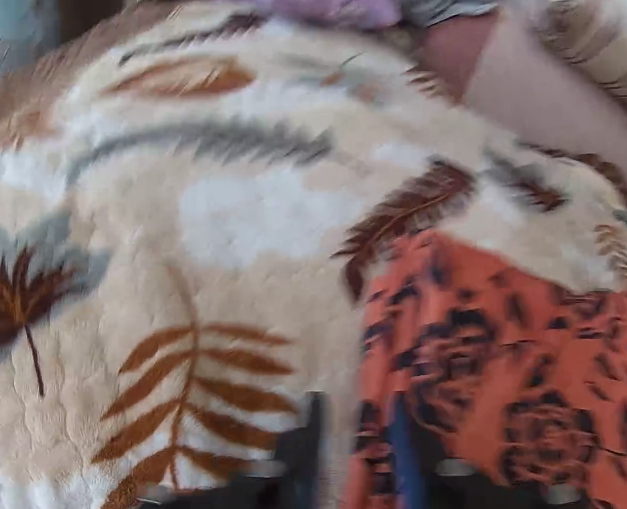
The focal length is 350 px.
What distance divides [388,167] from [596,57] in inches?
17.53

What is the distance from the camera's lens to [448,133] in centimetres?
39.1

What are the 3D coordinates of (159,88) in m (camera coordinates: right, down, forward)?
(-0.165, -0.179, 0.317)

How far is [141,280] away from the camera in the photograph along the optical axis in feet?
0.595

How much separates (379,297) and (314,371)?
59 mm

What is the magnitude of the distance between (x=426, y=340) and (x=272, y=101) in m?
0.280

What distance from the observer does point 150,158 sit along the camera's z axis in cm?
24.9

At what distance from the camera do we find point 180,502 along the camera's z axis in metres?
0.062

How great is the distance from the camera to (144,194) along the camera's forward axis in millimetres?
225

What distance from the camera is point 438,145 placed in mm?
362

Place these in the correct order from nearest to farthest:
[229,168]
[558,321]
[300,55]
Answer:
1. [558,321]
2. [229,168]
3. [300,55]

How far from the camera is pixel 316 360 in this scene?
183 mm

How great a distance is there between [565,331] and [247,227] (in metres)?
0.218

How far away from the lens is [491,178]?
357 mm

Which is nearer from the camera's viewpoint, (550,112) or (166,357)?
(166,357)

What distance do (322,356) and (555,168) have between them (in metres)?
0.498

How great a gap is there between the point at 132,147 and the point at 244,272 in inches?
6.22

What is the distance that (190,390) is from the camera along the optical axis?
0.492 feet

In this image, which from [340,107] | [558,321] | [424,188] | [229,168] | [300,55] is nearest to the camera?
[558,321]

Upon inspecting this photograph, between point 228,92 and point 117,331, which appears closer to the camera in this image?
point 117,331

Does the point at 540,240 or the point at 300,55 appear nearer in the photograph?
the point at 540,240

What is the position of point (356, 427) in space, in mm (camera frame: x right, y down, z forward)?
(19, 80, 149)

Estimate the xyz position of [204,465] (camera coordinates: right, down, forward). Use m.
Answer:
(-0.052, 0.091, 0.131)
